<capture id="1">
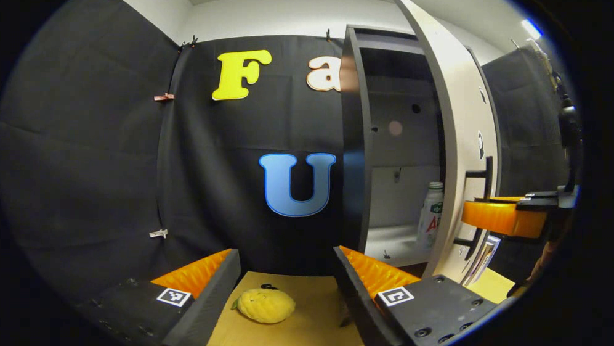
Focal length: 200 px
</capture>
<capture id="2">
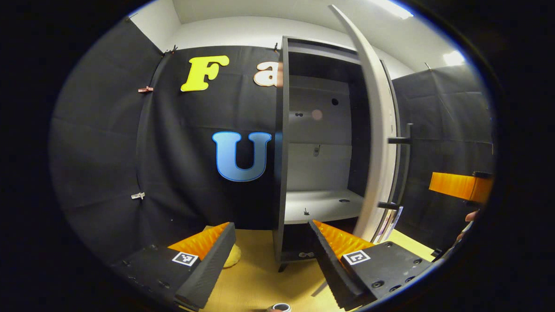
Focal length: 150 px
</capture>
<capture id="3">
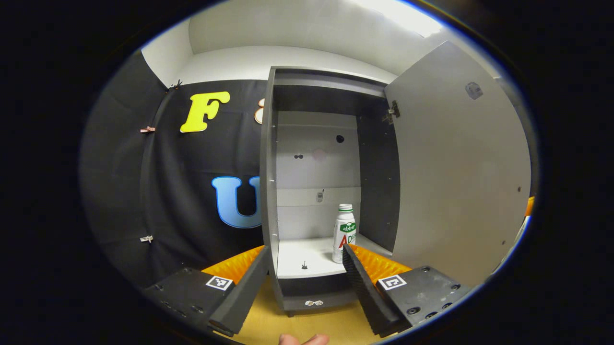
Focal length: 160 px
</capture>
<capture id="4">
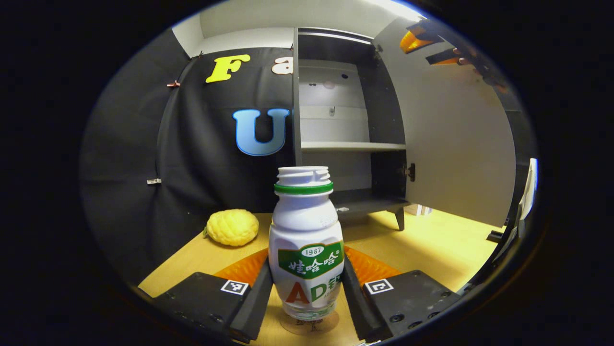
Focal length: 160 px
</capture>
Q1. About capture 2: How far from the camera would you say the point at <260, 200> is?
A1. Approximately 79.0 cm.

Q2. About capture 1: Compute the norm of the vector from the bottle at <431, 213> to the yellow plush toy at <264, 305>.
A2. Roughly 55.4 cm in a straight line.

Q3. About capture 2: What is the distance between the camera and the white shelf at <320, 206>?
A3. The camera is 47.3 cm from the white shelf at <320, 206>.

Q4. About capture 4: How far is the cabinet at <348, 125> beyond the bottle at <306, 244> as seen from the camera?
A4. My estimate is 56.9 cm.

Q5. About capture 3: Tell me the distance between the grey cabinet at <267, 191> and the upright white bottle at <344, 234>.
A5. The distance is about 24.3 cm.

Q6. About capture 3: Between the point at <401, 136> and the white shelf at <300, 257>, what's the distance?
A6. That's roughly 50.5 cm.

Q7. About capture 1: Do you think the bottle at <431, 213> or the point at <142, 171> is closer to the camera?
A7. That's the bottle at <431, 213>.

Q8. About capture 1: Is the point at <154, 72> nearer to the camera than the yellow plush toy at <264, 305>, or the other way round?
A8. The yellow plush toy at <264, 305>, by the look of it.

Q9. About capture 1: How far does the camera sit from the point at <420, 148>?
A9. Looks like 64.4 cm.

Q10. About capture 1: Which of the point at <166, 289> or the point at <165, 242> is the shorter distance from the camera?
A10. The point at <166, 289> is nearer the lens.

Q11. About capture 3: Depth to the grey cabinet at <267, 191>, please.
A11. 29.8 cm, roughly.

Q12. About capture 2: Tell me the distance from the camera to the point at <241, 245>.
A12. 59.3 cm from the camera.

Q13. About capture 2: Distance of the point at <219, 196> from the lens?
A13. 75.5 cm.

